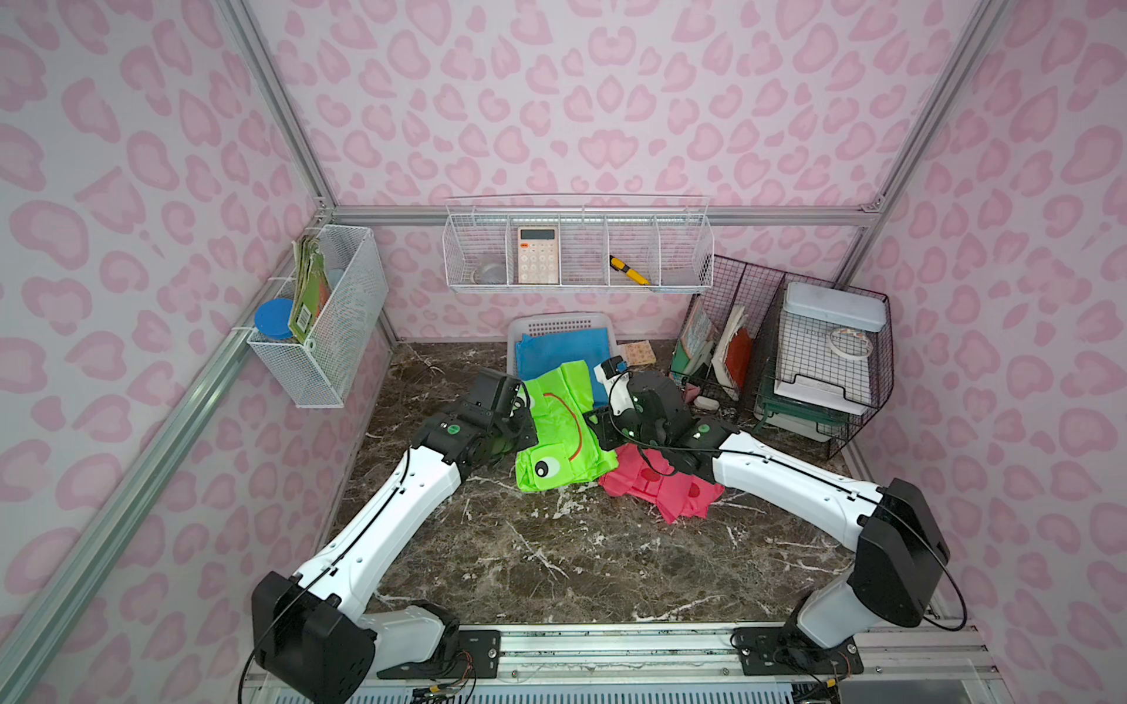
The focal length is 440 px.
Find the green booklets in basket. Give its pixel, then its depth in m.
(313, 284), 0.743 m
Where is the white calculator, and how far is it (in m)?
(537, 259), 0.959 m
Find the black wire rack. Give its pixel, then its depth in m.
(806, 362), 0.898 m
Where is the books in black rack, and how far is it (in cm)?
(732, 359), 107.6 cm
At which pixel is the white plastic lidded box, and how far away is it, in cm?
(818, 356), 90.7 cm
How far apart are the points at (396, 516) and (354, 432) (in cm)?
73.1
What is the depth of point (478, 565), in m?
0.847
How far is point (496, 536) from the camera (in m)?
0.883
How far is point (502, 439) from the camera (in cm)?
62.1
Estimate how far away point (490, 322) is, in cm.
123.0
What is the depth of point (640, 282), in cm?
97.6
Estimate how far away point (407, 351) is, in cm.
121.7
